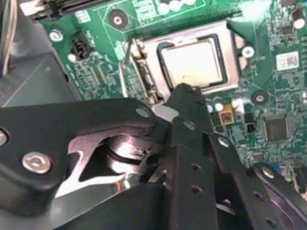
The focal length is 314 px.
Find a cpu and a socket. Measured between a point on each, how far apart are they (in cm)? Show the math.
Cpu: at (192, 63), depth ≈ 19.7 cm
Socket: at (222, 32), depth ≈ 18.5 cm
Offset across the image ≈ 2.3 cm
Depth offset = 19.7 - 18.5 = 1.2 cm
Straight-line distance = √(offset across the image² + depth offset²) = √(2.3² + 1.2²) = 2.6 cm
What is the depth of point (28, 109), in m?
0.09
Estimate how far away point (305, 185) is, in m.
0.24
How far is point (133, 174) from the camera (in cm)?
11.5
